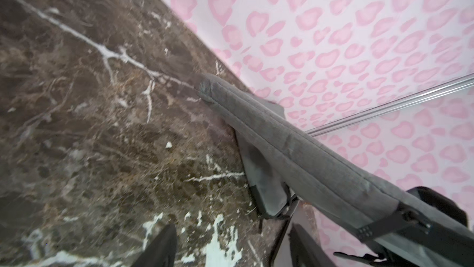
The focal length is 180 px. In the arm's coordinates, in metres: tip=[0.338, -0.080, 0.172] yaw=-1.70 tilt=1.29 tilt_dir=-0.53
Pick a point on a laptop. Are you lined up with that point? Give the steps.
Laptop: pixel (281, 266)
Going straight down, the gripper lands at: (99, 248)
Error right in the picture ~ 0.374 m
Error up in the picture ~ -0.012 m
Picture right, in the arm's axes = (cos(yaw), sin(yaw)) = (cos(-1.70), sin(-1.70)) = (-0.129, -0.992)
Picture up, in the arm's axes = (-sin(yaw), cos(yaw)) = (0.992, -0.129)
Move = error right * picture right + error up * picture up = 0.374 * (-0.129, -0.992) + (-0.012) * (0.992, -0.129) = (-0.060, -0.369) m
Goal = tip + move = (0.338, -0.080) + (-0.060, -0.369) = (0.278, -0.449) m
Distance to move = sqrt((-0.060)**2 + (-0.369)**2) = 0.374 m
Lined up (within 0.02 m)? 0.374 >= 0.02, so no
